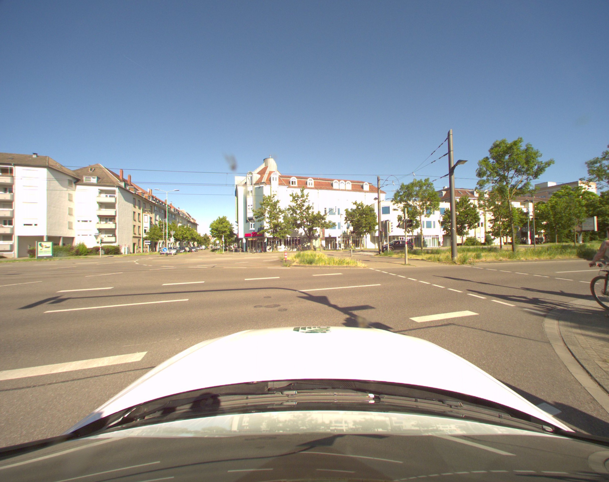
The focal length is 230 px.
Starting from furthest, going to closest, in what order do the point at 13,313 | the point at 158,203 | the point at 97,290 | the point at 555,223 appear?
the point at 158,203 → the point at 555,223 → the point at 97,290 → the point at 13,313

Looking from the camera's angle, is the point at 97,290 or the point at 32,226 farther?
the point at 32,226

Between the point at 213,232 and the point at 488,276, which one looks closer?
the point at 488,276

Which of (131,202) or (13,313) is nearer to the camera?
(13,313)

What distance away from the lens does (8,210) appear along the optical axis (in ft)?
123

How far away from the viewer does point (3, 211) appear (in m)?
37.2

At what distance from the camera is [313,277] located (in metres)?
9.59

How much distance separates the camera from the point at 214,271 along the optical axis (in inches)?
477

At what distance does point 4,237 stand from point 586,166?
75.6 meters

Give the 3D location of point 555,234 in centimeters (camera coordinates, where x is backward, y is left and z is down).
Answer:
(-5038, -5443, -99)

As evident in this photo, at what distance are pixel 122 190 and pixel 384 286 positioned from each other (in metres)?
60.6

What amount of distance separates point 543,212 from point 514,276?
54405 millimetres

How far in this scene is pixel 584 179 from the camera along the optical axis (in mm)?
17907

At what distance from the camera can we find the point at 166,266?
1616 centimetres

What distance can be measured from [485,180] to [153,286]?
2103 cm

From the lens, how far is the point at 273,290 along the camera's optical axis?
23.7ft

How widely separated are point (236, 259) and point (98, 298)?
626 inches

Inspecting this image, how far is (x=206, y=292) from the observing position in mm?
7026

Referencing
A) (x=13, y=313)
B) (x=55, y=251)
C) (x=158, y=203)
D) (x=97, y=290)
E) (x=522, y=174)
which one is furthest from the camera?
(x=158, y=203)

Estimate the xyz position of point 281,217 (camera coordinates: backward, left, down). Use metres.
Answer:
(-39.19, 4.73, -3.80)

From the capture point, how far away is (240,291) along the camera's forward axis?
713 centimetres

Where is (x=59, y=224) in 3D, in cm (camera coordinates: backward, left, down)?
(-4062, 4446, -272)

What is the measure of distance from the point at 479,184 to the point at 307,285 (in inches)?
604
